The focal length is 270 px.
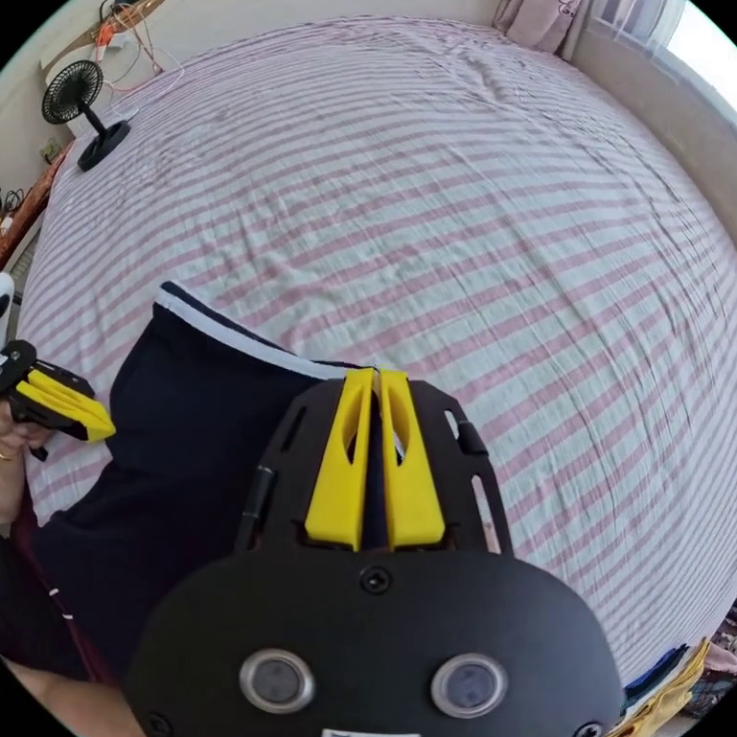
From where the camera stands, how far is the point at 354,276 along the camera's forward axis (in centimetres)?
22.2

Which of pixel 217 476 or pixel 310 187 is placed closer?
pixel 217 476

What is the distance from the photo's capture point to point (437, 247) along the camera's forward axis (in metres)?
0.228

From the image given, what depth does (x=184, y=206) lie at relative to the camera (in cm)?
24.6

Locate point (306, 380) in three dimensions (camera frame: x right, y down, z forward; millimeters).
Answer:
(-45, 8, 193)

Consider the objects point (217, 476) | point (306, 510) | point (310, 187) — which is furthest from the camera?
point (310, 187)

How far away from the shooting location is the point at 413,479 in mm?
70

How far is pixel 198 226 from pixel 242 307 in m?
0.128

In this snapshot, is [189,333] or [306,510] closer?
[306,510]

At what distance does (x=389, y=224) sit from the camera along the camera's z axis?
23.4 cm

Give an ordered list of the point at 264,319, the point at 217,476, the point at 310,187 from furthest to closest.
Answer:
the point at 310,187
the point at 264,319
the point at 217,476

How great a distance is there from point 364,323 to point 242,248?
0.470 ft

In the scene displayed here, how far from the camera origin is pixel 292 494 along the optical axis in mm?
66

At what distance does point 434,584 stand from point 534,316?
0.760 feet

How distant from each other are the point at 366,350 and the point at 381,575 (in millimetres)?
172

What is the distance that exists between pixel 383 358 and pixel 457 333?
63 millimetres

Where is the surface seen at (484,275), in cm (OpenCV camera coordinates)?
(10.3, -8.4, 22.1)

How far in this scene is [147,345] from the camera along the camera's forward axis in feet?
0.636

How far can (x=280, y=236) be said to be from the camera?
233 mm

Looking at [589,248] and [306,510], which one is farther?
[589,248]

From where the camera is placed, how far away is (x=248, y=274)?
8.81 inches

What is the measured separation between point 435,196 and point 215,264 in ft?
0.758

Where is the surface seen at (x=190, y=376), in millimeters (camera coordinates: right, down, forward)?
(-142, 5, 189)
